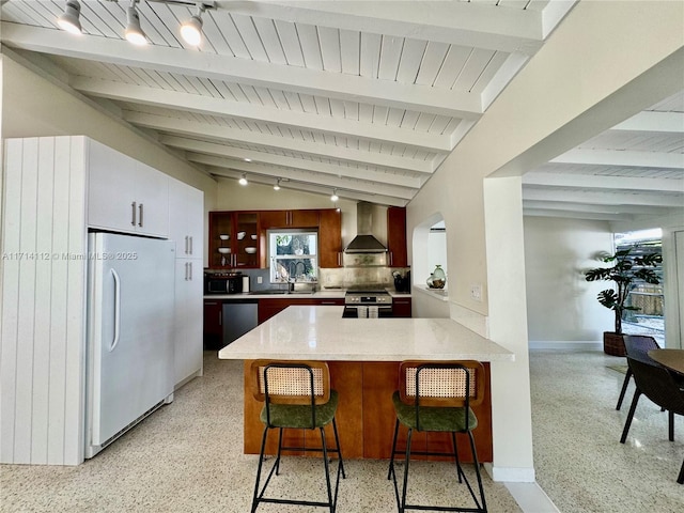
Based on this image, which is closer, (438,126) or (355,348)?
(355,348)

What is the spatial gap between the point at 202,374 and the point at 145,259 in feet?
6.24

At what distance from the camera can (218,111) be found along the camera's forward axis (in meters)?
2.53

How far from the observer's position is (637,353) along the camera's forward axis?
244cm

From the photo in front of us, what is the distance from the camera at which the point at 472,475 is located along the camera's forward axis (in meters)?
1.84

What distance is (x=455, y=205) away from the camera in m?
2.36

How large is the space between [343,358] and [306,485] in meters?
0.93

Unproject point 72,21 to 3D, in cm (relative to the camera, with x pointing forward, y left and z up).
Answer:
(138, 134, 117)

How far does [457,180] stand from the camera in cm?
229

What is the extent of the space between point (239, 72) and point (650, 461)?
4.01 meters

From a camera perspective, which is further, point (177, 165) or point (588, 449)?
point (177, 165)

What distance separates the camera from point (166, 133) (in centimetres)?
370

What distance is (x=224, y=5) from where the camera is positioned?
4.50 ft

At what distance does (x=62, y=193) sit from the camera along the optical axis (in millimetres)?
1959

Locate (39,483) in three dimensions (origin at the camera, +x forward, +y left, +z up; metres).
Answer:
(1.76, 1.93, -1.45)

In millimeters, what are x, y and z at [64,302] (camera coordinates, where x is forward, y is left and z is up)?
(1956, 1962, -329)

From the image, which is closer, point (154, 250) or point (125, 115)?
point (154, 250)

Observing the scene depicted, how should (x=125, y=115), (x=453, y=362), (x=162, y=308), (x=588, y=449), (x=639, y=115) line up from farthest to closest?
(x=125, y=115) → (x=162, y=308) → (x=588, y=449) → (x=639, y=115) → (x=453, y=362)

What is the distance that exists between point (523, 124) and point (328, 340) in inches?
64.7

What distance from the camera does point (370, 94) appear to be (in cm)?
184

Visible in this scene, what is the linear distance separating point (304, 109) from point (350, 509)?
113 inches

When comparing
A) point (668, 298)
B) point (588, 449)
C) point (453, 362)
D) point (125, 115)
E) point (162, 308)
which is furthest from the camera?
point (668, 298)

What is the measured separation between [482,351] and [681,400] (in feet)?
4.90
